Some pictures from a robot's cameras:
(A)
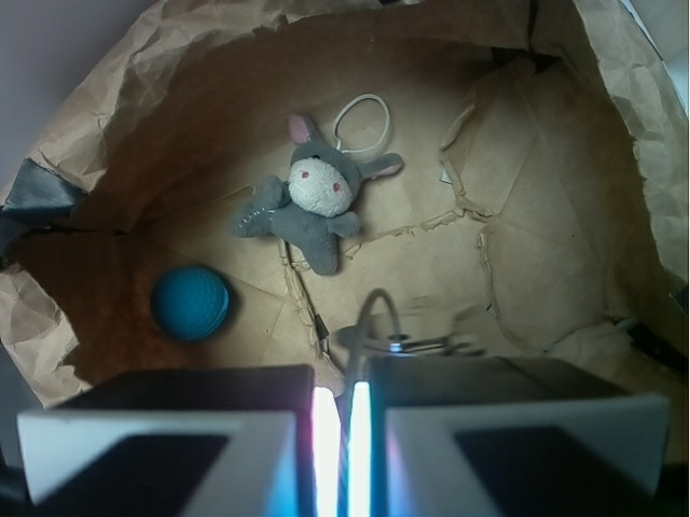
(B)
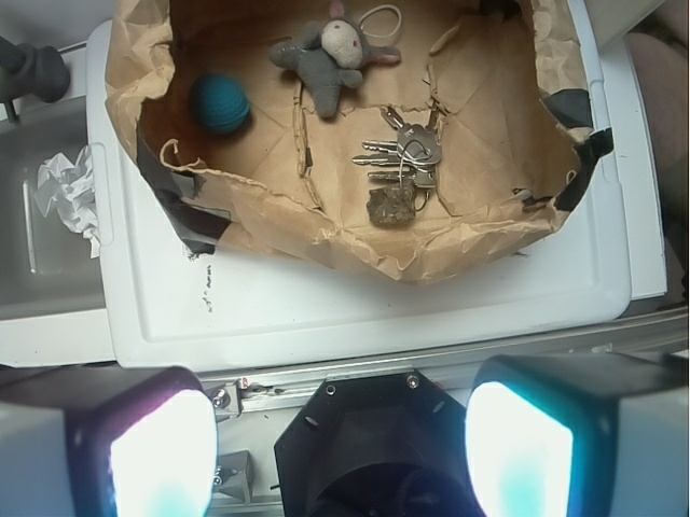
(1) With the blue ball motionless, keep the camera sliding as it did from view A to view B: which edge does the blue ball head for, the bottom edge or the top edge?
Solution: the top edge
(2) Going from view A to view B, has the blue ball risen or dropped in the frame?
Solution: risen
